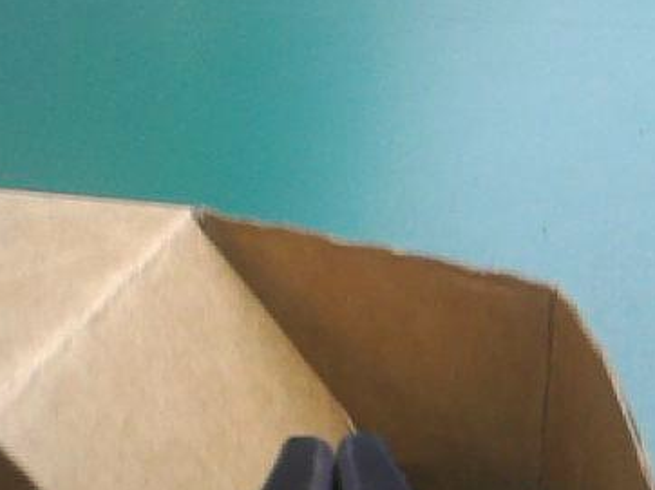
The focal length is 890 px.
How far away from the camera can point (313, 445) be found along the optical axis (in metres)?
0.11

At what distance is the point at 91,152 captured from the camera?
0.54 m

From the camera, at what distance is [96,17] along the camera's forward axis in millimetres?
617

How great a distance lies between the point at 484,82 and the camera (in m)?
0.54

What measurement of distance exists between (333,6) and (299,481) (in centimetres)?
52.9

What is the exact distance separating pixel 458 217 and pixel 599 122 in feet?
0.35

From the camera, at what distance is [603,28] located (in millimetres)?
564

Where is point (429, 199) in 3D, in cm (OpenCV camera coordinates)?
(5.6, -2.5, 49.3)

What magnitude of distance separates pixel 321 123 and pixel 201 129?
0.07m

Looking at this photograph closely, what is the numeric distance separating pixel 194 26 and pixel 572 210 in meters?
0.28

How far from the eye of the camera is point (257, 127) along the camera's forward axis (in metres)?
0.54

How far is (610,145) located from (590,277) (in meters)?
0.09

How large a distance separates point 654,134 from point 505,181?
0.09m

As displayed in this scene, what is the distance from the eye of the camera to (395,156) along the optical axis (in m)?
0.51

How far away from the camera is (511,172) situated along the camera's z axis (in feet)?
1.64

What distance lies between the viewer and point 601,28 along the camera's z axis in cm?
56.4

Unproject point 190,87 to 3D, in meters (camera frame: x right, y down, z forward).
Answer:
(-0.086, -0.099, 0.564)

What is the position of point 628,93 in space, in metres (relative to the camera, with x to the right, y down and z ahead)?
(0.176, -0.089, 0.530)
